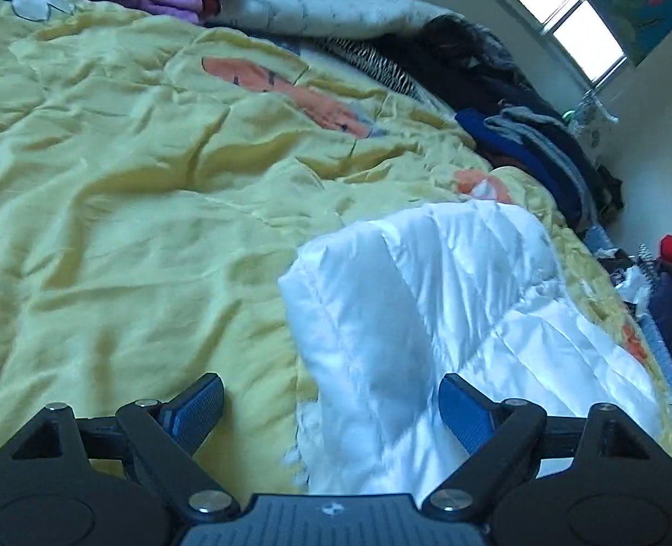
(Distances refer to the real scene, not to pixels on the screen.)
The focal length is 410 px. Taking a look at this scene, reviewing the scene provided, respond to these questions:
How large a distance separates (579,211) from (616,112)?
2.203 meters

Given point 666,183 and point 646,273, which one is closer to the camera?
point 646,273

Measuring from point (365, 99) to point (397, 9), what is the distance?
0.387m

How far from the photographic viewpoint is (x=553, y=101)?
6.533 feet

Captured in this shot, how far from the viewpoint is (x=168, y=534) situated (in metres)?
0.049

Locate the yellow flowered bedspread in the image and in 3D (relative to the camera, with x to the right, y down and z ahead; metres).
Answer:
(90, 202), at (-0.112, -0.033, 0.162)

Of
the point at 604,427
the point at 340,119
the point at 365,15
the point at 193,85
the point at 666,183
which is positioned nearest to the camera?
the point at 604,427

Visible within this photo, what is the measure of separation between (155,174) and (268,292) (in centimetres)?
8.8

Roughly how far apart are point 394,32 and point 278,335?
0.746m

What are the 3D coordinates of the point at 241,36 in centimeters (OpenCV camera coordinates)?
(-9.8, -24.8, 37.1)

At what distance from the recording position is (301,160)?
11.59 inches

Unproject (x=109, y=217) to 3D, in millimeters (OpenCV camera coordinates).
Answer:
(-103, -26, 166)

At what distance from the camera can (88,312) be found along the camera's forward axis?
0.437 feet

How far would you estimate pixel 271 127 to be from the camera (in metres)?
0.301

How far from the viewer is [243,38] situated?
0.373m

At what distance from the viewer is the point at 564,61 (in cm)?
180.0

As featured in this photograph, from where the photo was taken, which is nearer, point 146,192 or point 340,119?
point 146,192

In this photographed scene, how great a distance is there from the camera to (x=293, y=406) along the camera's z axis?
0.518 ft

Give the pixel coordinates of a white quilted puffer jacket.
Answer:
(447,312)
